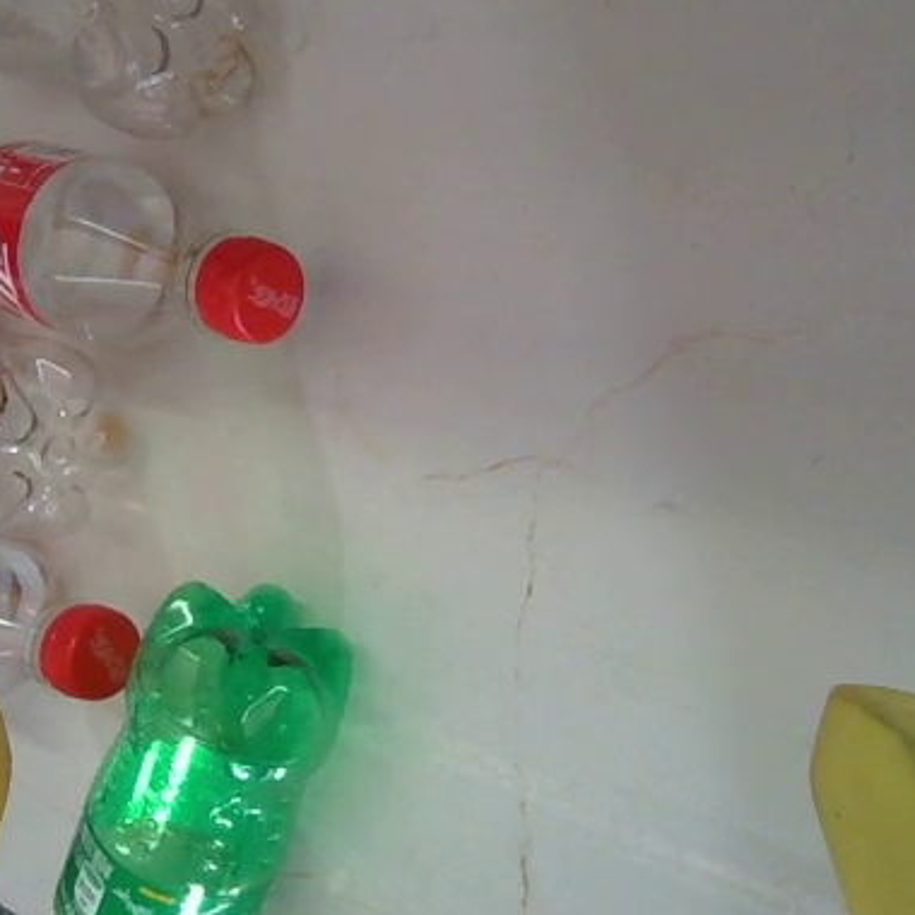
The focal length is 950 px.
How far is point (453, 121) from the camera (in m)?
0.272
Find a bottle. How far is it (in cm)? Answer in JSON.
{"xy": [239, 692], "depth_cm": 25.5}
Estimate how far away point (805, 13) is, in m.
0.215
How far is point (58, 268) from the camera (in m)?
0.296
